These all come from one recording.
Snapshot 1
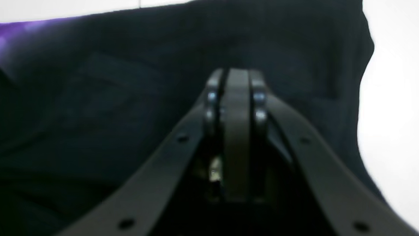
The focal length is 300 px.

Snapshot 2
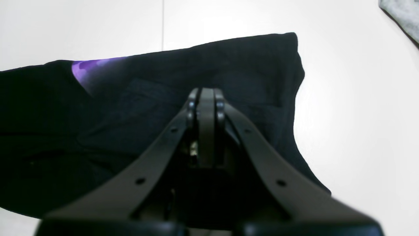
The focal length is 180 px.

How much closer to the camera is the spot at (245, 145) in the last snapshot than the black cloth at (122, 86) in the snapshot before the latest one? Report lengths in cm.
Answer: 11 cm
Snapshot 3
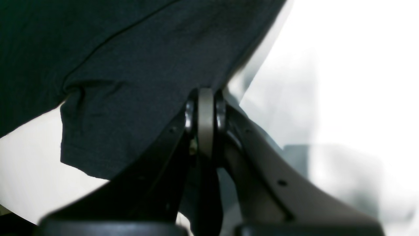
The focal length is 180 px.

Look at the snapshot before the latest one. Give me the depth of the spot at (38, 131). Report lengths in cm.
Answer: 17 cm
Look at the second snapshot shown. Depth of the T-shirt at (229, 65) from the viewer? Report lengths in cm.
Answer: 18 cm
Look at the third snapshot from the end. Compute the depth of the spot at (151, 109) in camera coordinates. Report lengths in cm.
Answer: 18 cm
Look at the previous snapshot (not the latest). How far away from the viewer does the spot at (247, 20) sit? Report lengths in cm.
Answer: 22 cm
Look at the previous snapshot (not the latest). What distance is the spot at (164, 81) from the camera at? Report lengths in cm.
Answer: 18 cm
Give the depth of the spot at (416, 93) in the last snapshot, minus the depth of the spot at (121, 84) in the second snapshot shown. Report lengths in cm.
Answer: -10 cm
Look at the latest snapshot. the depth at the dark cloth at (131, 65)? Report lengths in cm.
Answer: 14 cm
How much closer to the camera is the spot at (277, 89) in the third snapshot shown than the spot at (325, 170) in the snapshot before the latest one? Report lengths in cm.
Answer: 9 cm
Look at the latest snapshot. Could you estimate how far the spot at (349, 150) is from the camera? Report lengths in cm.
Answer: 9 cm
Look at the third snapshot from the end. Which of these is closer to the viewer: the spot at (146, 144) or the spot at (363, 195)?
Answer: the spot at (363, 195)
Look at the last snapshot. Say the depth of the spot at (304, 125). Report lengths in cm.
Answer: 10 cm
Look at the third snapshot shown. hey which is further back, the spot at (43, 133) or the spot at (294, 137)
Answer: the spot at (43, 133)
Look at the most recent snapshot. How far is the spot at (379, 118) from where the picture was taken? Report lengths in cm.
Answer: 9 cm
